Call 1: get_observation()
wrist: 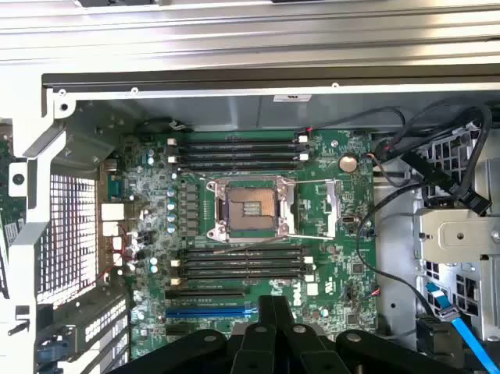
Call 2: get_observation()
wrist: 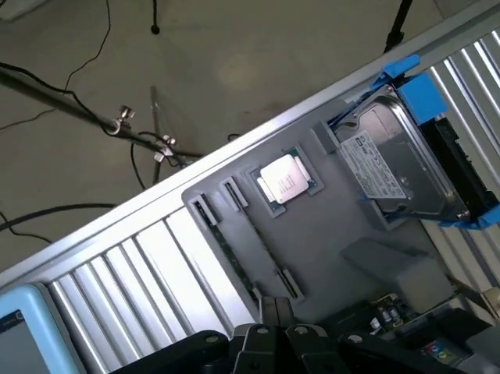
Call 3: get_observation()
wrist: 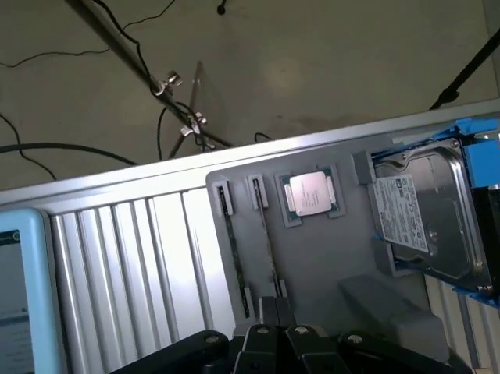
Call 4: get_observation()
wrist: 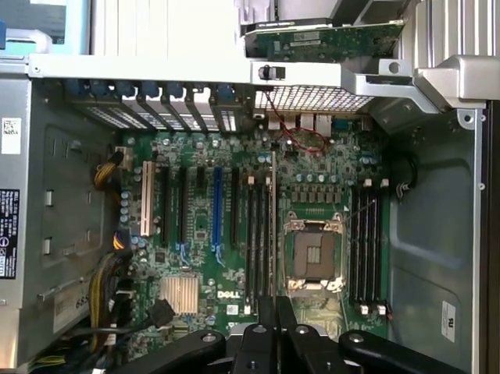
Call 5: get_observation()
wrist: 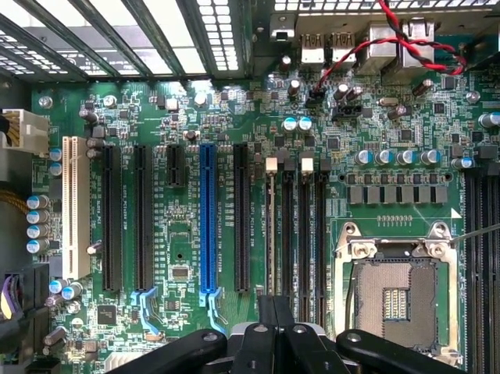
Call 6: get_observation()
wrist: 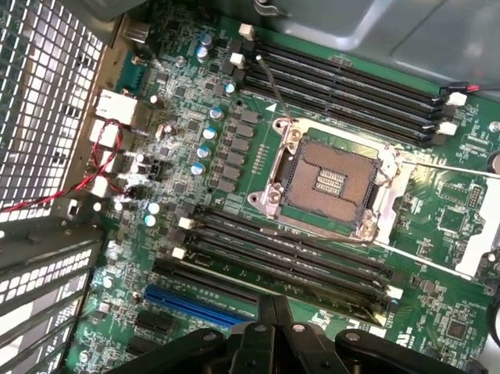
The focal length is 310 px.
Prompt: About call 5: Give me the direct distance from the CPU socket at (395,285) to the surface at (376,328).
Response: 2.9 cm

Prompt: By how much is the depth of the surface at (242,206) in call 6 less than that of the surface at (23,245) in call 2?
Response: 97.3 cm

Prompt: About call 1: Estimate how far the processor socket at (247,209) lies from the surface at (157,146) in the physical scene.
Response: 12.9 cm

